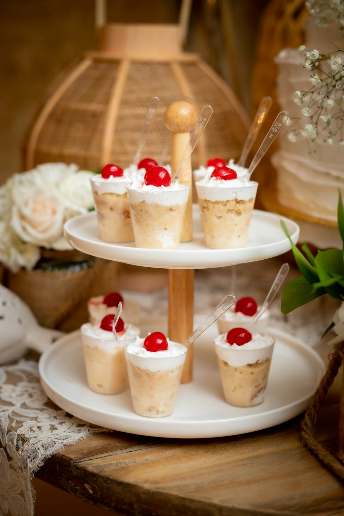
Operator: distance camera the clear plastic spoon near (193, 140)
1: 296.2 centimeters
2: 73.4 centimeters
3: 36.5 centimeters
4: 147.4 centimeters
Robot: 2
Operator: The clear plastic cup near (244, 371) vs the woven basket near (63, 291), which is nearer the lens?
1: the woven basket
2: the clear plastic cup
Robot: 2
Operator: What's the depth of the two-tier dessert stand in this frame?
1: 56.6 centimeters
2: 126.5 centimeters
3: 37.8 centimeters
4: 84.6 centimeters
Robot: 4
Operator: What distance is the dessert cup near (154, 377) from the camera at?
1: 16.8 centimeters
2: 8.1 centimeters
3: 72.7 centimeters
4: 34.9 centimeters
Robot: 3
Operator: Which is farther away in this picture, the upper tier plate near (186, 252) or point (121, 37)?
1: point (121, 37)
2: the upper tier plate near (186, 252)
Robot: 1
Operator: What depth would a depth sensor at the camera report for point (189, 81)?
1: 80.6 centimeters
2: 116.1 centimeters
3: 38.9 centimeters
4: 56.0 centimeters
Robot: 2
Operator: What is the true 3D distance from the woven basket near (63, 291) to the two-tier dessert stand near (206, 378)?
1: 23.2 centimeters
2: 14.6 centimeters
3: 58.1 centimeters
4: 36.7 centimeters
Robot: 1
